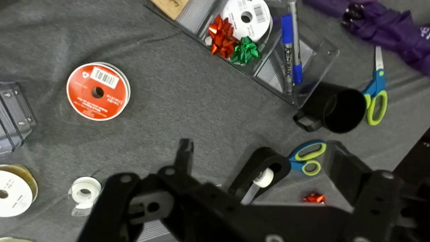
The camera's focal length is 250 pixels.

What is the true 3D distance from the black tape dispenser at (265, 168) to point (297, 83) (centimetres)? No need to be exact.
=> 18 centimetres
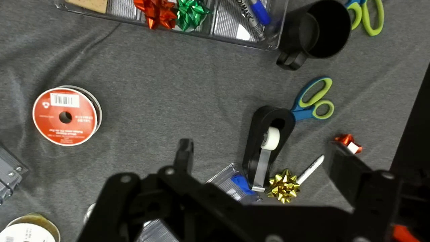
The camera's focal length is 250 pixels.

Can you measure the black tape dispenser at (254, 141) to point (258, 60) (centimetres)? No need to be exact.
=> 15 centimetres
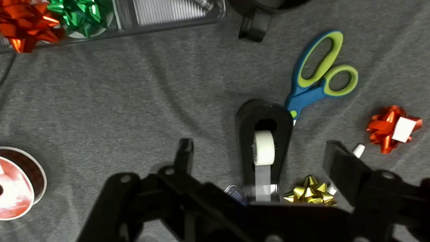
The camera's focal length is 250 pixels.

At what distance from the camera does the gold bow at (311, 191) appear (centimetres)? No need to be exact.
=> 36 centimetres
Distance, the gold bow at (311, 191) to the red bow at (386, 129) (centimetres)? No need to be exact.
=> 13 centimetres
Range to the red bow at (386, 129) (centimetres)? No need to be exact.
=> 33 centimetres
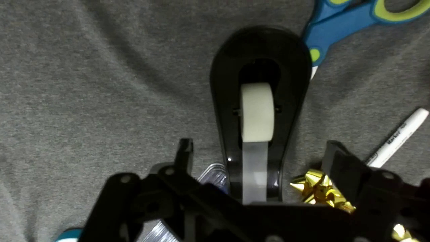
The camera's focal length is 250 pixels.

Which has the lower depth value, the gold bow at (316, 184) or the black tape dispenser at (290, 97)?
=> The black tape dispenser
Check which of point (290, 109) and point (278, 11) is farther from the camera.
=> Point (278, 11)
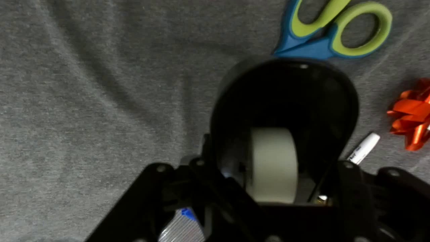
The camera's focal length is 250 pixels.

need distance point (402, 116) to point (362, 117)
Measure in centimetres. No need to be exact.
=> 3 centimetres
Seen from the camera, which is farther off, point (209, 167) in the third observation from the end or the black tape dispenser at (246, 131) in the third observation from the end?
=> Point (209, 167) in the third observation from the end
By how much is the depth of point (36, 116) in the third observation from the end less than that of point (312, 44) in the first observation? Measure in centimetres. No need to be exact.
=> 16 centimetres
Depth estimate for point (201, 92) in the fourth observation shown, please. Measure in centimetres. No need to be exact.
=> 22 centimetres
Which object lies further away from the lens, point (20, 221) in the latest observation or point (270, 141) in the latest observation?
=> Point (20, 221) in the latest observation
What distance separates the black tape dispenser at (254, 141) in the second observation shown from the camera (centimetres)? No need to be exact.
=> 45 centimetres
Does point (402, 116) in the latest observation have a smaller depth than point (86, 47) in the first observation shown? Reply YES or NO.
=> YES
